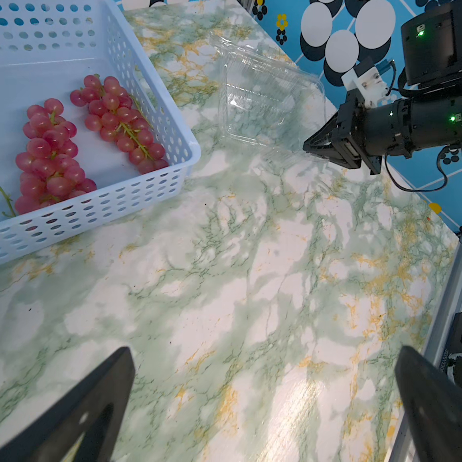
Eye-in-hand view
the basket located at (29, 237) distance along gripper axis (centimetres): 14.0
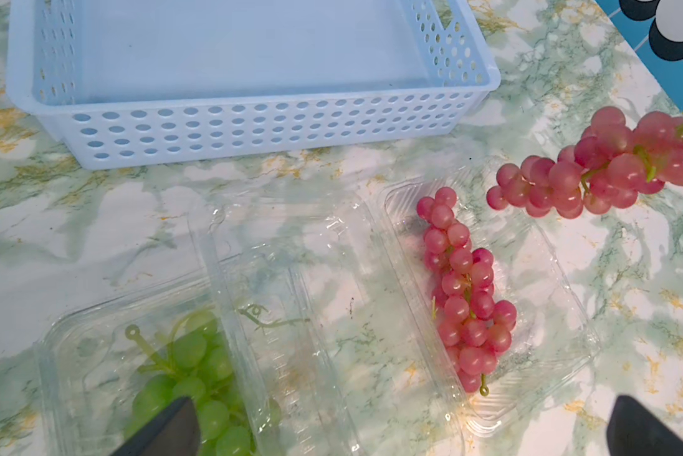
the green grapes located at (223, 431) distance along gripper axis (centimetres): 9.0
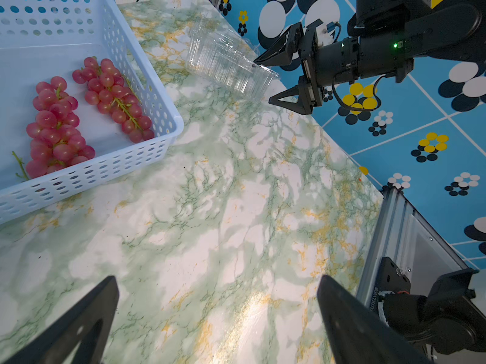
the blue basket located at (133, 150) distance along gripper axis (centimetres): 15.3
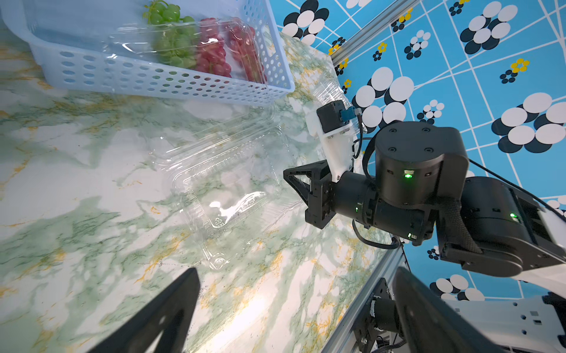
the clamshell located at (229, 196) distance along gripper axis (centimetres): 21.4
